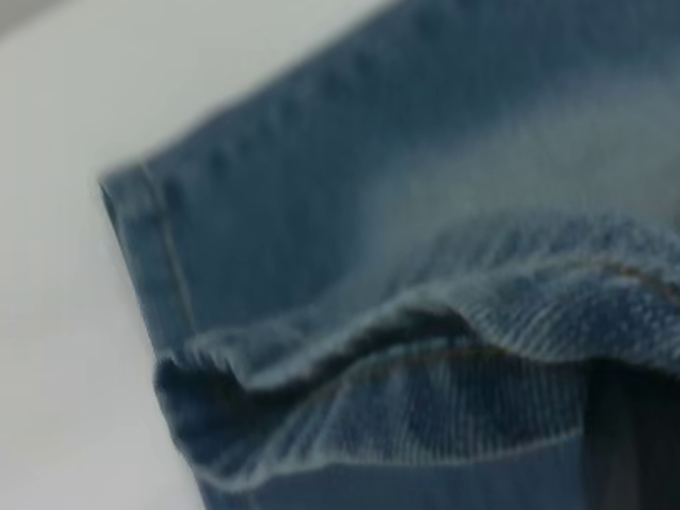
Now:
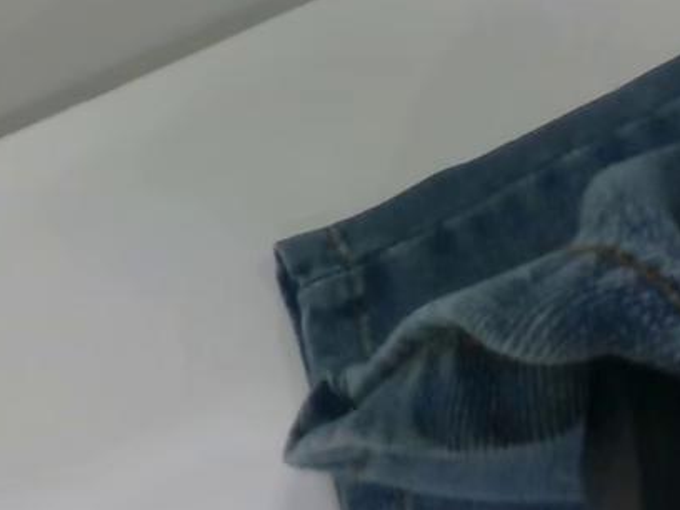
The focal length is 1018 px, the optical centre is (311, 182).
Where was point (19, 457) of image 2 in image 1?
out of view
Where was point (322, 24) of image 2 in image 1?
out of view
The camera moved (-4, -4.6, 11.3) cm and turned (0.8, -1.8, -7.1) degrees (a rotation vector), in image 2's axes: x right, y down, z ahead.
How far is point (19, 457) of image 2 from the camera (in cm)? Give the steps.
Match in image 1: out of view, so can't triangulate
Depth by eye ≈ 29.5 cm
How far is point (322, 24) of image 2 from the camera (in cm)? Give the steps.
Match in image 1: out of view, so can't triangulate
Depth by eye ≈ 34.4 cm
